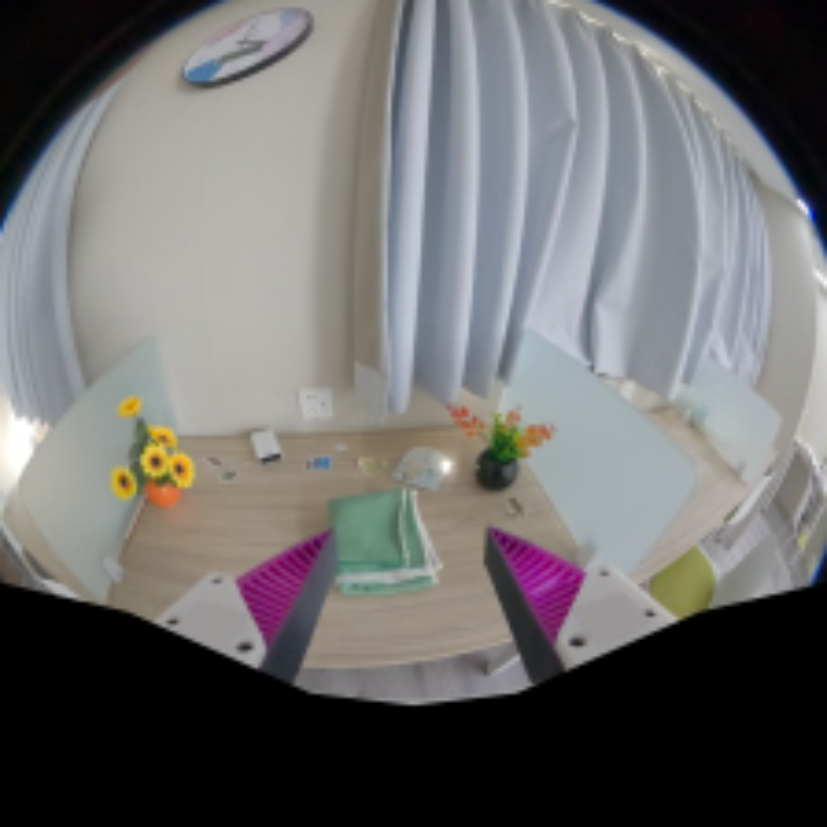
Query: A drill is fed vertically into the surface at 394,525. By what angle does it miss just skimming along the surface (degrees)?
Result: about 87°
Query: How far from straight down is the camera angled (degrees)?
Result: about 58°
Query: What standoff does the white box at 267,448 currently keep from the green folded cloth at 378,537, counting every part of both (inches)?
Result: about 8.9 inches
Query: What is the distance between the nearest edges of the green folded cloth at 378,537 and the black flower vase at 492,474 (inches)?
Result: about 7.3 inches
